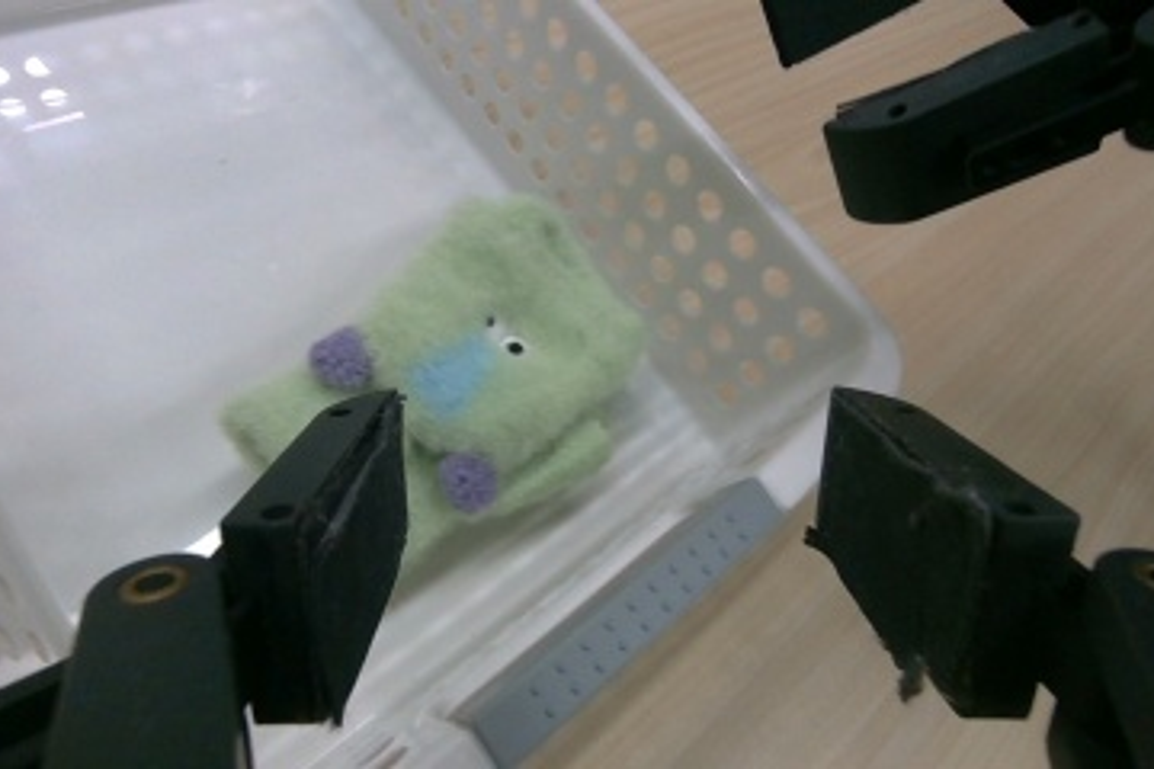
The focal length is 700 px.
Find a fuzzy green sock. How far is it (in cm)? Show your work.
Position in the image: (498, 331)
Edge pixels: (376, 304), (542, 499)
Apparent size = √((542 − 376)² + (499 − 304)²) = 256 px
Actual size ≈ 7.0 cm
Depth = focal length × actual size / apparent size = 700 × 7.0 / 256 = 19.1 cm
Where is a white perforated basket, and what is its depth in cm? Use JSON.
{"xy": [177, 168], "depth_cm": 23.7}
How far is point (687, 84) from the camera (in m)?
0.342
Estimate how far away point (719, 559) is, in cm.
14.2
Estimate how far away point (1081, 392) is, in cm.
32.7
